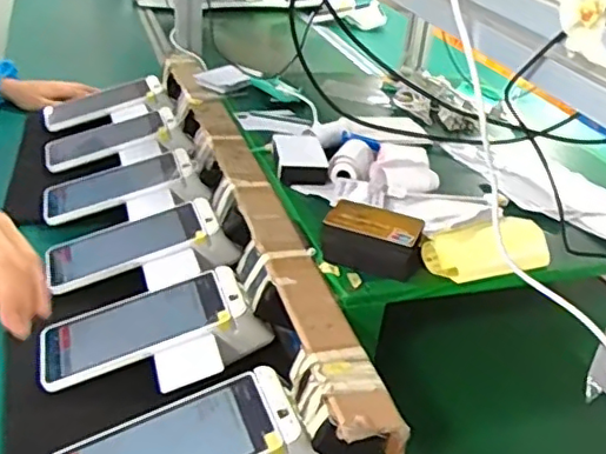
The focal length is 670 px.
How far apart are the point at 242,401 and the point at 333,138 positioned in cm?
39.6

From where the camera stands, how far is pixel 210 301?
64.1cm

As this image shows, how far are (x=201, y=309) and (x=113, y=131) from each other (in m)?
0.443

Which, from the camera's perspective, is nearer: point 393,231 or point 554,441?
point 393,231

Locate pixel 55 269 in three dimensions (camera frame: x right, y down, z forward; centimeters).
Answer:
(-26.1, 4.5, 72.5)

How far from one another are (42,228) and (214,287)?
0.901 ft

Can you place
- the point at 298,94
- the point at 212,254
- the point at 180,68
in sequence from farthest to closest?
1. the point at 180,68
2. the point at 298,94
3. the point at 212,254

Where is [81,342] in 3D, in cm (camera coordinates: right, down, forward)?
(-20.3, 10.6, 62.9)

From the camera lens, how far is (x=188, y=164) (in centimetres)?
87.0

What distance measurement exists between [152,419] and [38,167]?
1.698 feet

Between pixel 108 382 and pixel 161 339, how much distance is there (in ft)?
0.189

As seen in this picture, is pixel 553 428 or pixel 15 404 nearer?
pixel 15 404

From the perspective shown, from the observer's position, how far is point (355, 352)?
54.3 cm

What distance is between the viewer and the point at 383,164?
2.492 feet

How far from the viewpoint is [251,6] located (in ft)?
6.109

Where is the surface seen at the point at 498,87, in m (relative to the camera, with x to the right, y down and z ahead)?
(0.296, -0.211, 1.006)

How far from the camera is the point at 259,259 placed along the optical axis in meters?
0.646

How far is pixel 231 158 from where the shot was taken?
0.814 metres

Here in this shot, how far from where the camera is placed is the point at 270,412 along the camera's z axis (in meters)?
0.522

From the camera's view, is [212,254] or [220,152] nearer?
[212,254]

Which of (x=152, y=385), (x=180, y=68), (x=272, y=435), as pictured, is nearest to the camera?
(x=272, y=435)

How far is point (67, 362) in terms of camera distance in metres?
0.611

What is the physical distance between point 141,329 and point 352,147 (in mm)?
320
